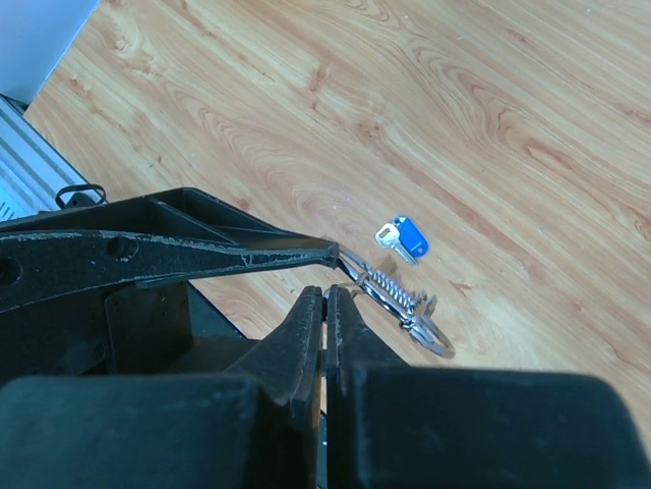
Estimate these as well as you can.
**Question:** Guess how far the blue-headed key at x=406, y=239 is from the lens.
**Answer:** 18.5 inches

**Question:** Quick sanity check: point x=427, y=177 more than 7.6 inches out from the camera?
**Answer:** yes

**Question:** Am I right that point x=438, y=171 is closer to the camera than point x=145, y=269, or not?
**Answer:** no

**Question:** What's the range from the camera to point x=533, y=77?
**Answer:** 17.6 inches

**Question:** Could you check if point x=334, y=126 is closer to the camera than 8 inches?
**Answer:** no

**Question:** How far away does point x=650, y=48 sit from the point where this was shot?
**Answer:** 16.7 inches

